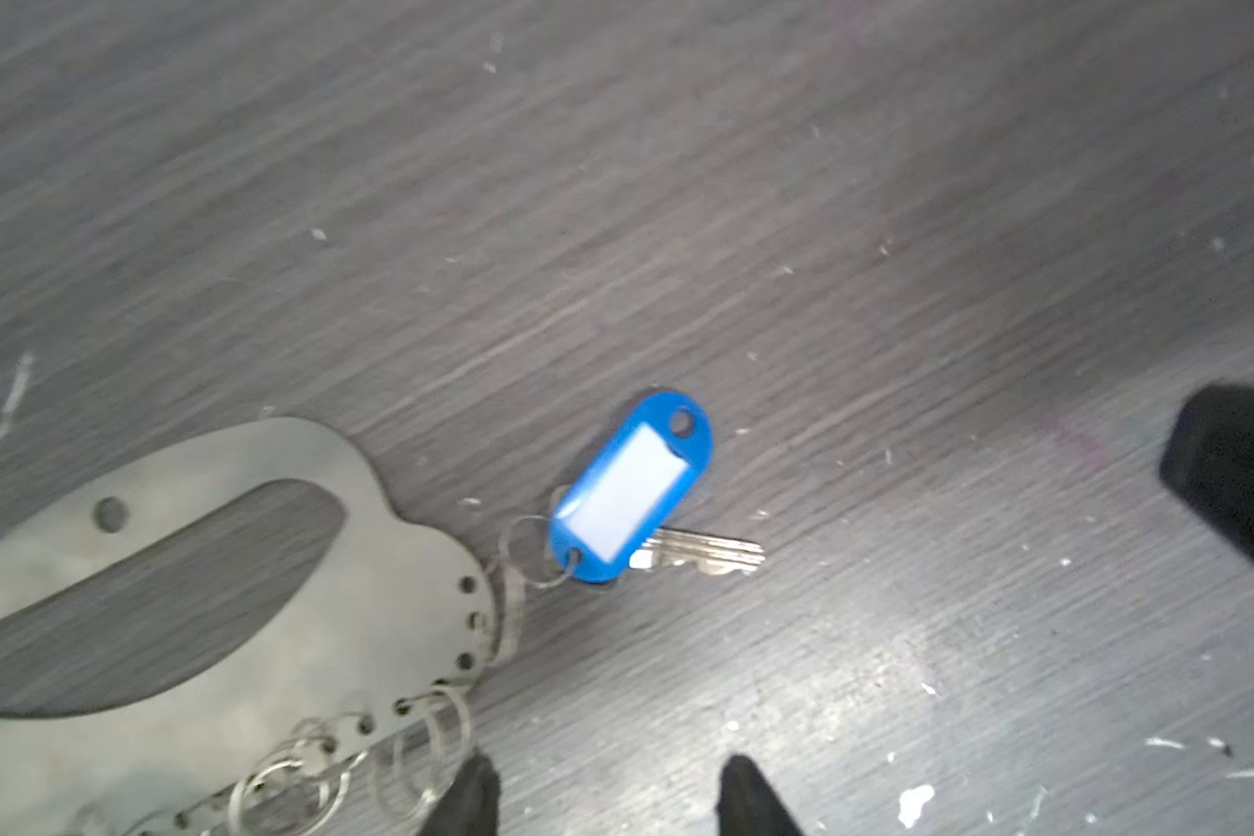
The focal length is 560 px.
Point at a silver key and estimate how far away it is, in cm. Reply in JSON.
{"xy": [719, 555], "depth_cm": 13.9}
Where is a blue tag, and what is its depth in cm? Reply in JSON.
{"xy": [636, 482], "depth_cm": 13.5}
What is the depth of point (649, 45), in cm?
13.6
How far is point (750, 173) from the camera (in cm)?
13.7
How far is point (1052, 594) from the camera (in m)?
0.141
